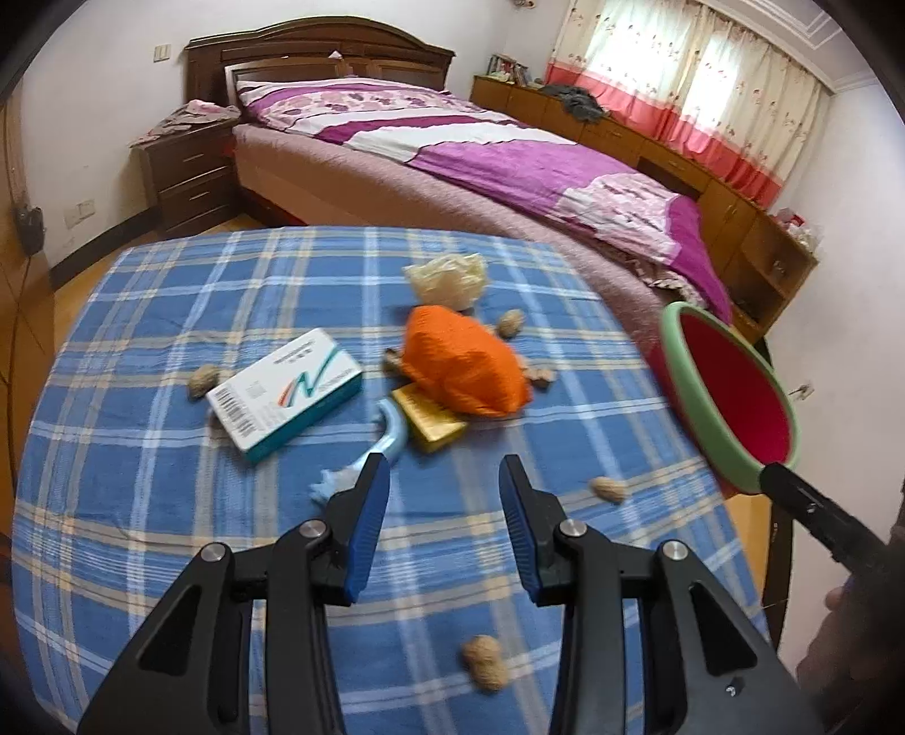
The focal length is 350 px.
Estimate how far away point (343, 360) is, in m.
0.211
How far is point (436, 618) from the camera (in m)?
0.142
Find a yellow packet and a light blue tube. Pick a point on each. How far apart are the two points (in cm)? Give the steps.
Yellow packet: at (429, 422), depth ≈ 19.9 cm
Light blue tube: at (395, 435), depth ≈ 19.1 cm
Offset in the image plane ≈ 1.9 cm
Depth offset = 19.9 - 19.1 = 0.8 cm
Straight-line distance = √(offset in the image plane² + depth offset²) = √(1.9² + 0.8²) = 2.1 cm
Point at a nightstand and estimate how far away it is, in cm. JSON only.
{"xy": [187, 176], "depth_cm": 100.4}
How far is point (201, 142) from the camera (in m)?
0.953
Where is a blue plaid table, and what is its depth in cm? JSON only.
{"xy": [170, 317], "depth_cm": 22.1}
